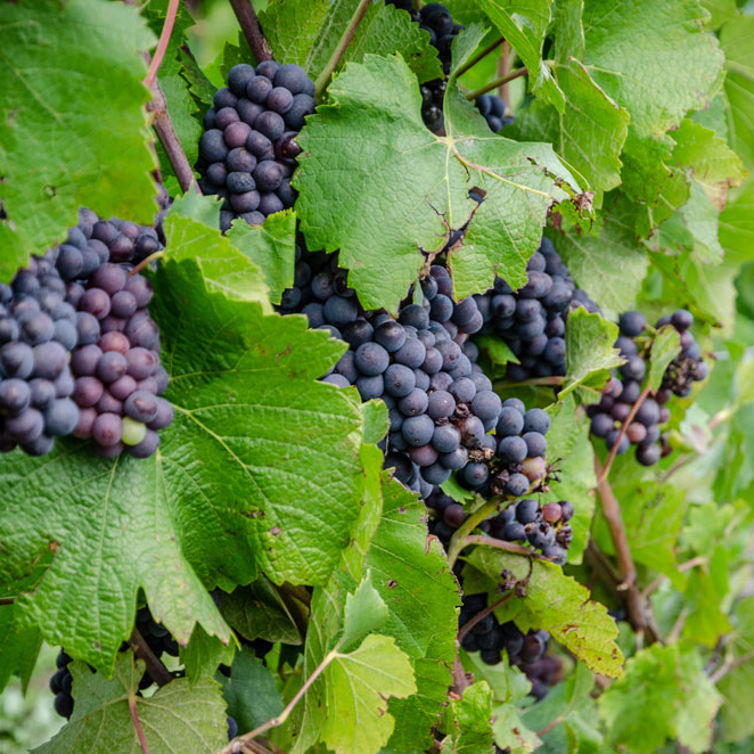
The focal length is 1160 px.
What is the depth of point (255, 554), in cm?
40.4
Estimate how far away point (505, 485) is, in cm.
45.5
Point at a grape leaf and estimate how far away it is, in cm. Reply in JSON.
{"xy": [189, 485], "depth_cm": 40.6}
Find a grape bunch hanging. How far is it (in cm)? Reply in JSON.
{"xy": [421, 380], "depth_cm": 43.0}
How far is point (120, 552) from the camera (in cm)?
39.3
